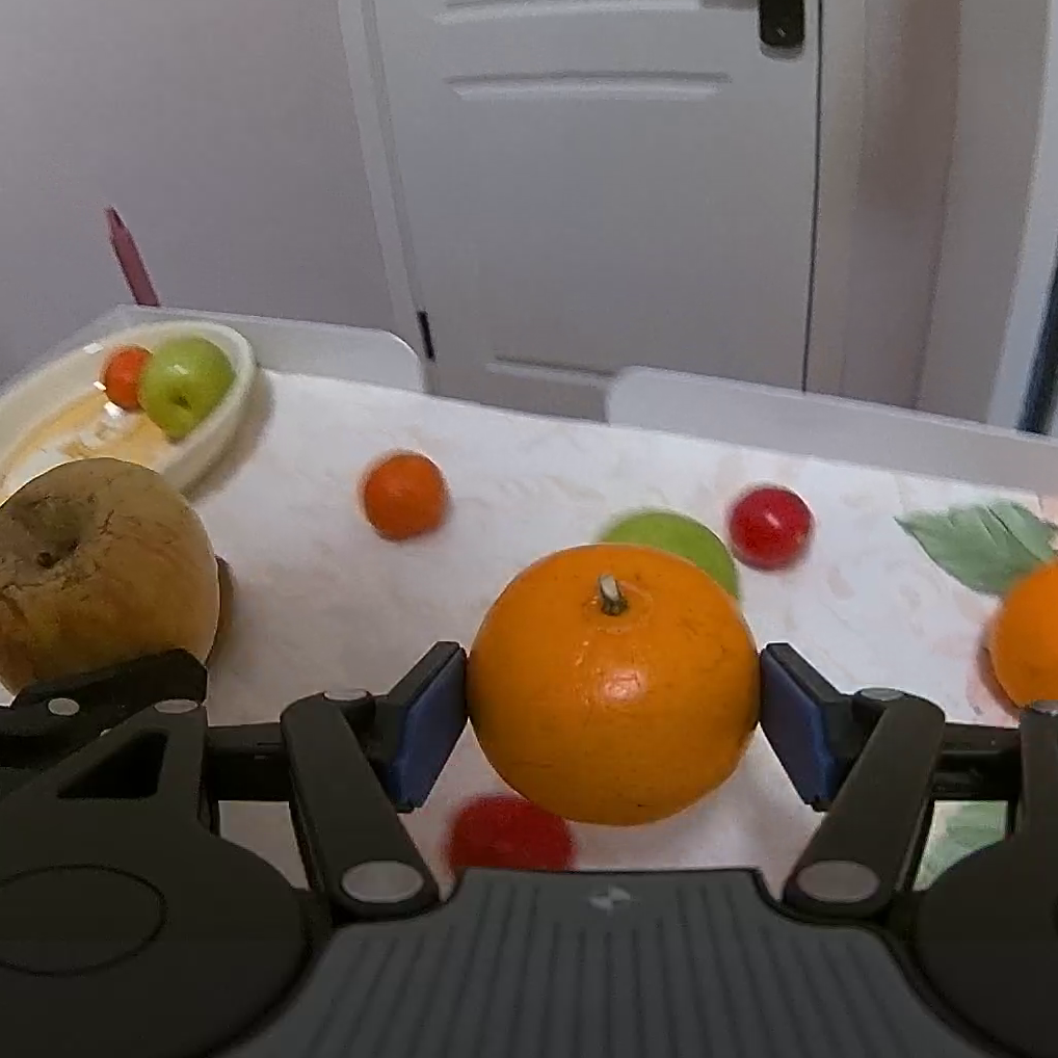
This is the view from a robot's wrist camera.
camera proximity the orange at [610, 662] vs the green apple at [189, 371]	the orange
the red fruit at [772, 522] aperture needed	3.1 cm
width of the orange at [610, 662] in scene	4.9 cm
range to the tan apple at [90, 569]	15.0 cm
